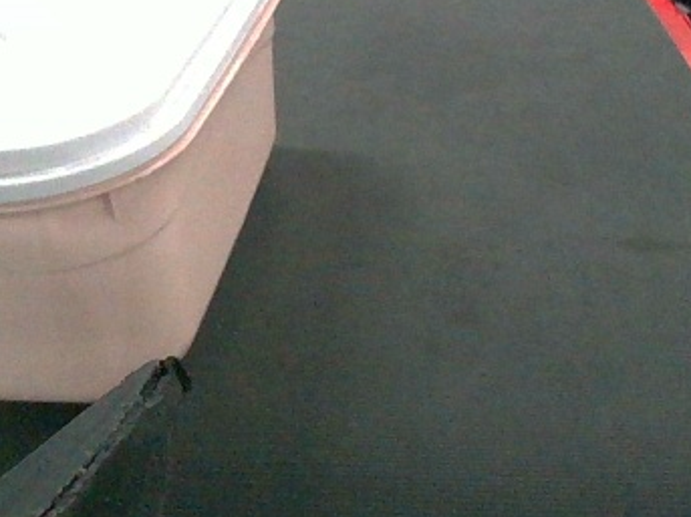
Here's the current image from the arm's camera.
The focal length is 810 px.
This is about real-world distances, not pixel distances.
[INFO] pixel 19,393 distance from pixel 643,268: 34.4 centimeters
[INFO] pixel 504,194–pixel 428,399 distance: 20.4 centimeters
[INFO] pixel 19,393 distance from lens: 39.3 centimeters
